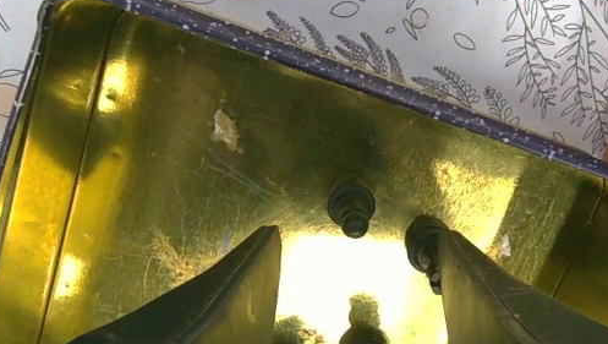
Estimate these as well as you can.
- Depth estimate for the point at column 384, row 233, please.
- About 0.178 meters.
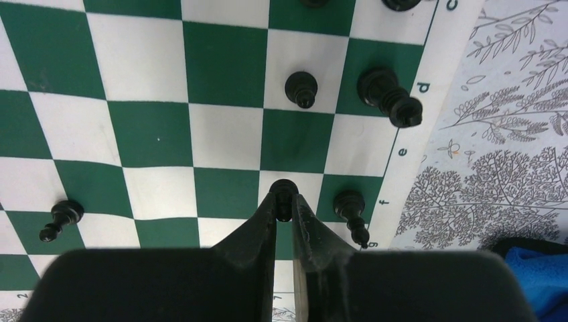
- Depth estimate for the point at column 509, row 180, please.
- About 0.183 meters.
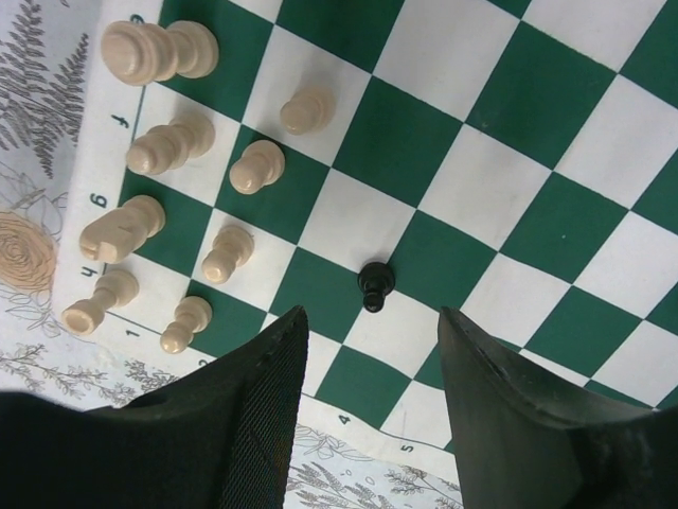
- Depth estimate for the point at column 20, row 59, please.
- About 0.178 meters.
